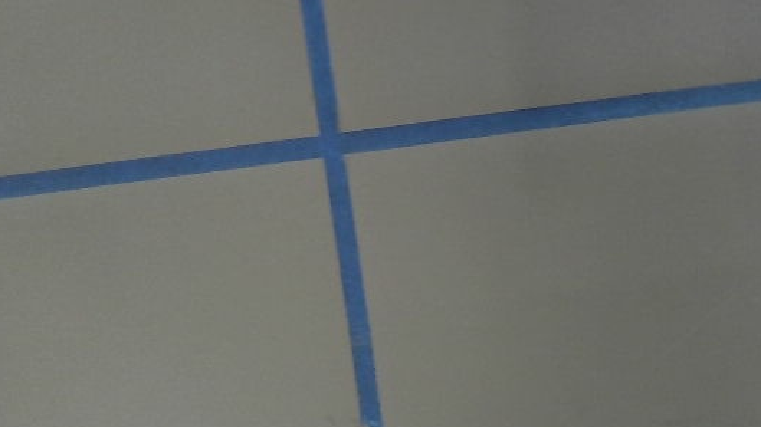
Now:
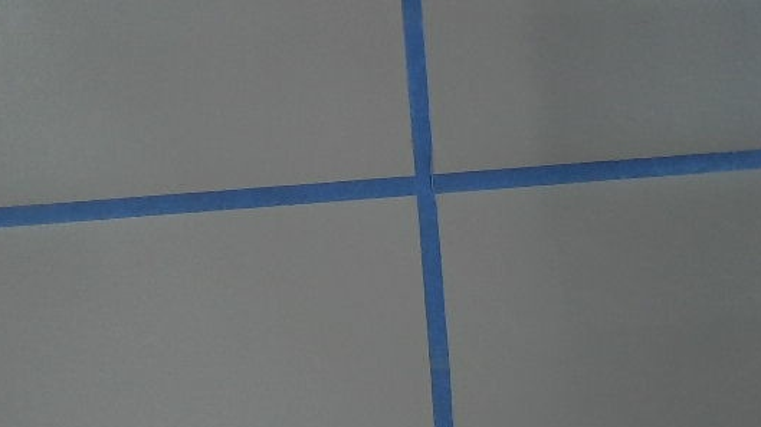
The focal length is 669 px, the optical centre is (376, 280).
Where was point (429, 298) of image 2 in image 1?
[344, 271]
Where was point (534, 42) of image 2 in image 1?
out of view
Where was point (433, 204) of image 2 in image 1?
[342, 166]
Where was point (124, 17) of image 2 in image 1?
out of view
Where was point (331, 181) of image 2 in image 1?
[226, 147]
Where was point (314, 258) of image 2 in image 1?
[214, 233]
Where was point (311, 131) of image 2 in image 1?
[199, 91]
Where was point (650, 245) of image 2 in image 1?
[586, 198]
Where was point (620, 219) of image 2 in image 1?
[551, 171]
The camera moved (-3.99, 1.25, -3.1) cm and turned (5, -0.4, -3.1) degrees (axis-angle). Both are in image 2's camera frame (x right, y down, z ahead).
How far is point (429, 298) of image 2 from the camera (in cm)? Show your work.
Match in image 1: (344, 271)
Lens distortion: small
Without the rotation = (344, 271) rotated by (-5, 0.4, 3.1) degrees = (348, 328)
Disparity in x = 348 - 429 = -81 px
Pixels from centre = 348 - 376 = -28 px
Depth = (focal length · move right - pixels from centre · move ahead) / disparity = (669 · (-3.99) - (-28) · (-3.1)) / (-81) = (-2669.31 - 86.8) / (-81) = -2756.11 / (-81) = 34.0 cm
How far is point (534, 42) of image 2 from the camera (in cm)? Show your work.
Match in image 1: out of view, so can't triangulate
Depth by eye ≈ 33.6 cm
